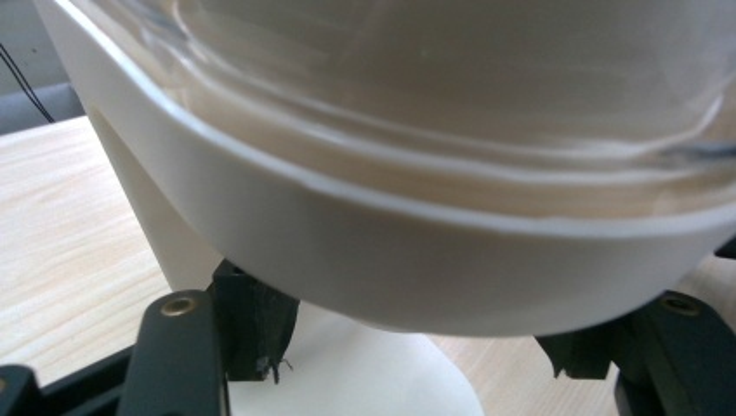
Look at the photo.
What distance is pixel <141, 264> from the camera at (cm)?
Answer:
25.1cm
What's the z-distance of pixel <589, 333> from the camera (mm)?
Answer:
72mm
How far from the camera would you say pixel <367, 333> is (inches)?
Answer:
8.6in
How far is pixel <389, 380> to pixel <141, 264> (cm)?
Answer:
18.0cm
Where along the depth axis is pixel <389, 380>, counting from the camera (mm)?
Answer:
200mm
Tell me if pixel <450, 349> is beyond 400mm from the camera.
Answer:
no
